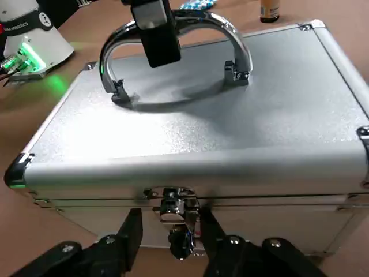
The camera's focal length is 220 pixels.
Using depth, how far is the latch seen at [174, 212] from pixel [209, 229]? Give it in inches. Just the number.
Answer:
1.0
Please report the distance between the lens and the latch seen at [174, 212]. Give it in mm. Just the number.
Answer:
132
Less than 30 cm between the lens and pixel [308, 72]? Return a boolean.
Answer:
True
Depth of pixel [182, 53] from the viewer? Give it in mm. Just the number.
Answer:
205
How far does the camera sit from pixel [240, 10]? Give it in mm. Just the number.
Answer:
627
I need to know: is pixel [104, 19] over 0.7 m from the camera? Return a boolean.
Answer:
True
